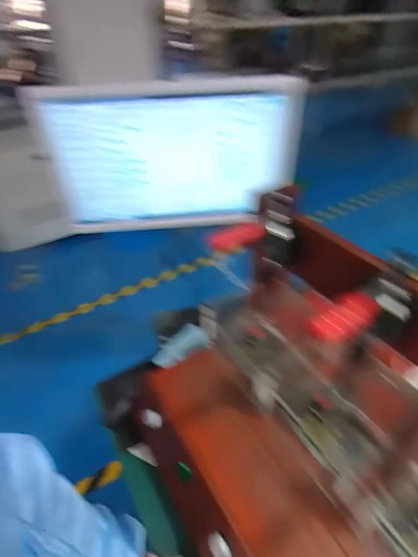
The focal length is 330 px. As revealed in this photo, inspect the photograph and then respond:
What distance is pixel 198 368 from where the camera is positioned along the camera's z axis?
0.581 metres

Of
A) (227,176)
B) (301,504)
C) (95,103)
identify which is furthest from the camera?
(227,176)

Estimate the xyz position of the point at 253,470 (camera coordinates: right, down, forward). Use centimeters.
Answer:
(6.2, 26.9, 46.0)

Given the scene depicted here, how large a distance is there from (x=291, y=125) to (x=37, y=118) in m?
0.439

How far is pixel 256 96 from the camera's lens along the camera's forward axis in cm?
53.8

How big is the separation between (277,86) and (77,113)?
0.333 metres

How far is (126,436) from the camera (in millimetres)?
651

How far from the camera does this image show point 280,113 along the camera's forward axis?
559 millimetres

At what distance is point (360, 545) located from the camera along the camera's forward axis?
38.8 cm

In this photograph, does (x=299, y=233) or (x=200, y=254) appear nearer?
(x=299, y=233)

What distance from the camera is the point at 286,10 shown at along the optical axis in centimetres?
223.4

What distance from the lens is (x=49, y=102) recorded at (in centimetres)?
54.2

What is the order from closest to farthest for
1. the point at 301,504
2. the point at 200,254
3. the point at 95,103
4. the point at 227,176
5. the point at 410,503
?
the point at 410,503
the point at 301,504
the point at 95,103
the point at 227,176
the point at 200,254

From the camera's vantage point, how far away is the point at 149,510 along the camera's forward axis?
0.592m

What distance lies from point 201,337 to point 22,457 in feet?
1.399

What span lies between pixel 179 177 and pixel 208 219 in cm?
11.0

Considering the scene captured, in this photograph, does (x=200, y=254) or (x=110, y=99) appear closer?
(x=110, y=99)

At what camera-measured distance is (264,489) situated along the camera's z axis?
0.444 metres

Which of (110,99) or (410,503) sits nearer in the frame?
(410,503)

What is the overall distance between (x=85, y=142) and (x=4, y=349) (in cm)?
165.0

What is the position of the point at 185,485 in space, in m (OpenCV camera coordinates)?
(-0.042, 0.366, 0.581)

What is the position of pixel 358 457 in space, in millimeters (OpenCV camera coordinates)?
(196, 234, 431)

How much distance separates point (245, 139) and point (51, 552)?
59.6 centimetres
